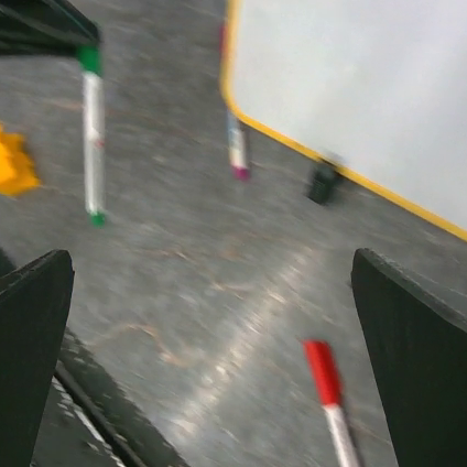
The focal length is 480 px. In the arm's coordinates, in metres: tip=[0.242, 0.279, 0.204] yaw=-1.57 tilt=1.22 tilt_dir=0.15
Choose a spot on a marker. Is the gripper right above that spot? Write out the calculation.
Marker: at (317, 351)
Going straight down, the gripper lands at: (326, 309)
Error right in the picture: about -0.005 m
Error up in the picture: about -0.027 m
Picture right, in the arm's axes = (cos(yaw), sin(yaw)) = (cos(-1.57), sin(-1.57)) = (0.001, -1.000)
Picture up, in the arm's axes = (-sin(yaw), cos(yaw)) = (1.000, 0.001)
Move = error right * picture right + error up * picture up = -0.005 * (0.001, -1.000) + (-0.027) * (1.000, 0.001) = (-0.027, 0.005) m
Target = tip + move = (0.242, 0.279) + (-0.027, 0.005) = (0.215, 0.284) m
Distance to move = sqrt((-0.027)^2 + 0.005^2) = 0.027 m
Lined up (within 0.02 m)? 0.027 >= 0.02, so no
